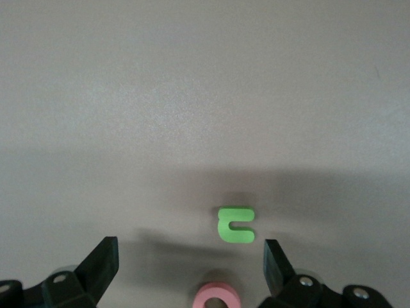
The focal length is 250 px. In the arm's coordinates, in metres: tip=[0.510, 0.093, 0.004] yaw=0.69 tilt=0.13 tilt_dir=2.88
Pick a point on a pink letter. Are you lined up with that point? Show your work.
Pink letter: pixel (218, 295)
Where the gripper would land: (193, 244)
Error right in the image ≈ 0.017 m
Error up in the image ≈ -0.032 m
Image right, in the arm's axes = (cos(yaw), sin(yaw)) = (cos(0.69), sin(0.69)) = (0.771, 0.637)
Image up, in the arm's axes = (-sin(yaw), cos(yaw)) = (-0.637, 0.771)
Move = error right × image right + error up × image up = 0.017 × (0.771, 0.637) + (-0.032) × (-0.637, 0.771) = (0.033, -0.014) m
New position = tip + move = (0.510, 0.093) + (0.033, -0.014) = (0.543, 0.079) m
Length of the move = √(0.033² + (-0.014)²) = 0.036 m
Lined up (within 0.02 m)? 0.036 ≥ 0.02, so no
